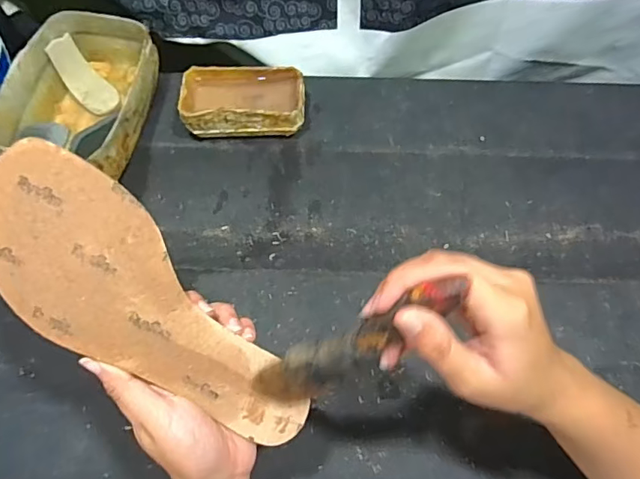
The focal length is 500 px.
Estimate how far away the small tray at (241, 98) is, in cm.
54.4
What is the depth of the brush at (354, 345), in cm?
27.1
